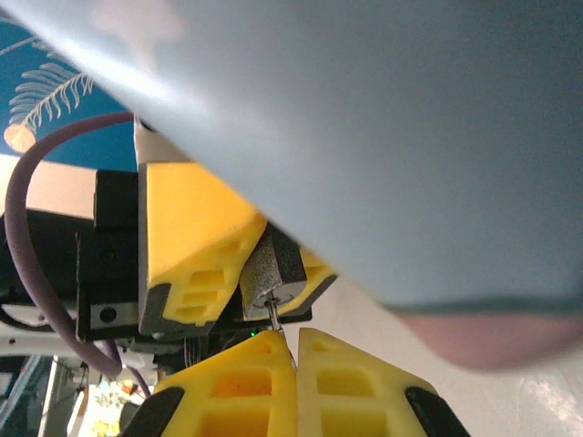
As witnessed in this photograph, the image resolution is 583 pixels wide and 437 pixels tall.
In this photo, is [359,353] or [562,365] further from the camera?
[562,365]

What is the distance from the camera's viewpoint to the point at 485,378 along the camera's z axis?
0.505 ft

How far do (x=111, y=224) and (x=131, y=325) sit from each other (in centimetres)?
4.2

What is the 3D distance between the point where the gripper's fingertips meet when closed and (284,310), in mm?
37

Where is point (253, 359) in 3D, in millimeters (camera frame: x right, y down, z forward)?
(-7, 29, 74)

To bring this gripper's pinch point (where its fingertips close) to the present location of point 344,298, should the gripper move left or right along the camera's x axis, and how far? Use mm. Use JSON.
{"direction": "right", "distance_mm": 44}

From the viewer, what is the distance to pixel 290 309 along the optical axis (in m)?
0.131

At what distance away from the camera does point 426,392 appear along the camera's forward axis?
0.062 m

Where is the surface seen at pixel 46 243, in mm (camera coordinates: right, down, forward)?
(-133, 14, 194)

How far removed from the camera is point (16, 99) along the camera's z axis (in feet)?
1.983

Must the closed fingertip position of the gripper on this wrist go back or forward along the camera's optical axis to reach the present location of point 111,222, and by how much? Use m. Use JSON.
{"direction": "forward", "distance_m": 0.050}

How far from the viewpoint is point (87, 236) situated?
14.1cm

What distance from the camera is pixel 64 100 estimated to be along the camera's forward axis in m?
0.619

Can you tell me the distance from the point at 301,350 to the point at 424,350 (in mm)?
143

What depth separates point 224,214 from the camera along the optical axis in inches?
3.46

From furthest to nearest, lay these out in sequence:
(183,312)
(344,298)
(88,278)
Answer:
(344,298) > (88,278) > (183,312)

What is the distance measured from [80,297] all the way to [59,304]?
1.6 centimetres

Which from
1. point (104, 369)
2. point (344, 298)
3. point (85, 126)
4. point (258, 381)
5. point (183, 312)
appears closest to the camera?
point (258, 381)

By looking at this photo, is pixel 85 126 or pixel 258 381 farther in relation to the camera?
pixel 85 126

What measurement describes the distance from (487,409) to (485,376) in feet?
0.043

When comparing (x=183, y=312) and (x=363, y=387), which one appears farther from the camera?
(x=183, y=312)

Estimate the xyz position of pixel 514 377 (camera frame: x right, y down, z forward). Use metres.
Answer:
(0.090, 0.064, 0.142)

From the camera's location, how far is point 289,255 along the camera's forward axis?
0.306ft

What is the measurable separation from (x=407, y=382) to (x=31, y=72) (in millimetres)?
748

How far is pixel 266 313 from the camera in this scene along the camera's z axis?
0.116 meters

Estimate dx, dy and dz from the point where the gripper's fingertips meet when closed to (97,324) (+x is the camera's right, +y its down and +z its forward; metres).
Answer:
(-0.077, 0.008, 0.046)
